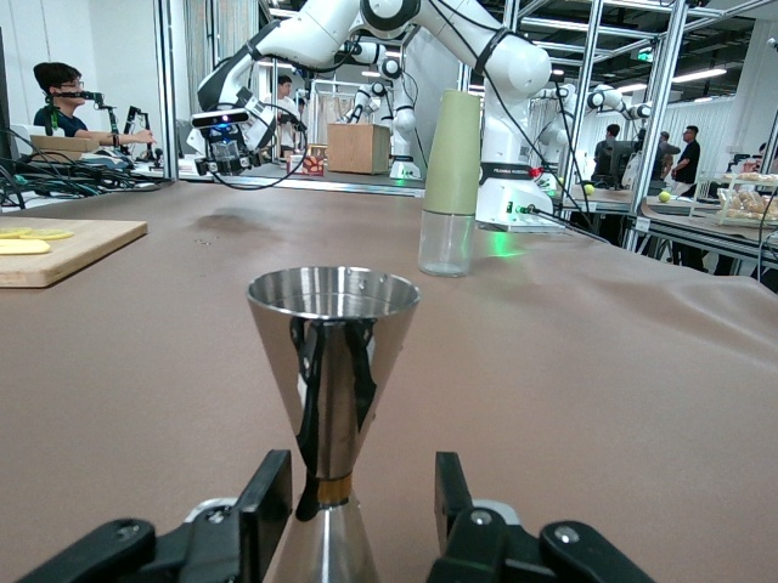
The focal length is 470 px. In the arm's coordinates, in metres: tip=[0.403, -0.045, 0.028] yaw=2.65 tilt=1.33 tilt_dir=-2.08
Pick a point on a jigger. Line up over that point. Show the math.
Jigger: pixel (333, 324)
Where the gripper would land: (363, 474)
Error right in the image ≈ -0.007 m
Error up in the image ≈ -0.040 m, after correcting for the viewing angle (in raw pixels, the point is above the landing spot)
Image right, in the arm's axes = (cos(yaw), sin(yaw)) = (cos(2.65), sin(2.65)) = (-0.882, 0.472)
Image up, in the arm's axes = (-sin(yaw), cos(yaw)) = (-0.472, -0.882)
Move = error right × image right + error up × image up = -0.007 × (-0.882, 0.472) + (-0.040) × (-0.472, -0.882) = (0.025, 0.032) m
New position = tip + move = (0.403, -0.045) + (0.025, 0.032) = (0.428, -0.013) m
Length of the move = √(0.025² + 0.032²) = 0.041 m
Lined up already (within 0.02 m)? 0.041 ≥ 0.02, so no
